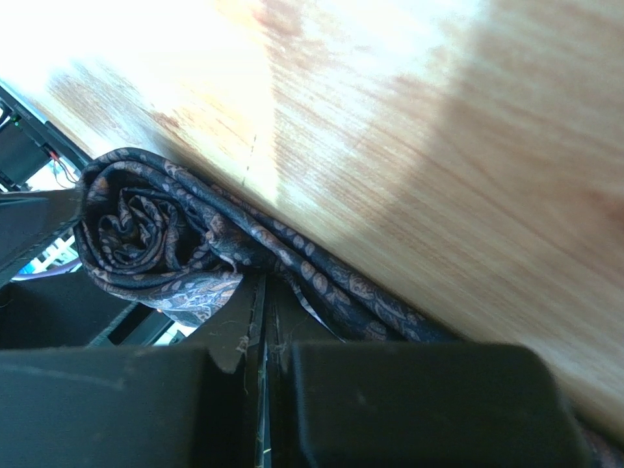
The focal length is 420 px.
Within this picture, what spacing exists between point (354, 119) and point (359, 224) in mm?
28

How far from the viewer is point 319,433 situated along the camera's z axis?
31mm

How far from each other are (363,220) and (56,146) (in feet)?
1.499

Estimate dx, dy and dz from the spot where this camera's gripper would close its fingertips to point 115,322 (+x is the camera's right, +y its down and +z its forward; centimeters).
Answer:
(-8.0, 2.7, 4.7)

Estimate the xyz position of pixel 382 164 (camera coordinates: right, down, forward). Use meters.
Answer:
(0.010, -0.010, 0.062)

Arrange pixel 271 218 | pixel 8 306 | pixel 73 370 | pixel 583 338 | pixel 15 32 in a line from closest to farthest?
pixel 73 370 → pixel 583 338 → pixel 271 218 → pixel 15 32 → pixel 8 306

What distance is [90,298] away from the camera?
20.2 centimetres

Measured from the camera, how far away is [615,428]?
76 millimetres

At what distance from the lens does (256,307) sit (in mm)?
106

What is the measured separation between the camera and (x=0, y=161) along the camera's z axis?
0.430 metres

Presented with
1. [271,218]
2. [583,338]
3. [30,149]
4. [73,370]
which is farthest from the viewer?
[30,149]

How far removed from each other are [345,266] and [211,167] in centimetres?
5.0

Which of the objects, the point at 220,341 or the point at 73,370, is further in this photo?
the point at 220,341

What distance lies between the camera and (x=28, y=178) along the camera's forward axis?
45.1 cm

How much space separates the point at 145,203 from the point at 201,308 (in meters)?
0.042

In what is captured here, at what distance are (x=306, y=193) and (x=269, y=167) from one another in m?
0.011

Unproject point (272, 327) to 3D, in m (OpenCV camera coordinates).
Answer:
(-0.009, 0.021, 0.093)

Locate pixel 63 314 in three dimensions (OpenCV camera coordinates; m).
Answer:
(-0.125, 0.041, 0.199)

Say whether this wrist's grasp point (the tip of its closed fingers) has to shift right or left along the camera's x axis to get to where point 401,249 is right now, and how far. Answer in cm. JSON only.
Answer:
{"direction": "right", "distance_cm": 3.3}

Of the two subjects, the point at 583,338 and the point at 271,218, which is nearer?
the point at 583,338

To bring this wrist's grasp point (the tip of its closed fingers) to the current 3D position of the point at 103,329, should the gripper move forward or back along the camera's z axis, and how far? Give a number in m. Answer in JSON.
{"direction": "forward", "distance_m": 0.045}

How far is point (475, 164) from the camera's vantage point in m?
0.050

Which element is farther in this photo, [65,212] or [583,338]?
[65,212]

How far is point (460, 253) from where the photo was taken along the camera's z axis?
6.6 cm

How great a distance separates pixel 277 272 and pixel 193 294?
31 mm

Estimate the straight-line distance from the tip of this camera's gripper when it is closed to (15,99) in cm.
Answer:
47.9

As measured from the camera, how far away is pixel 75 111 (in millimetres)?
226
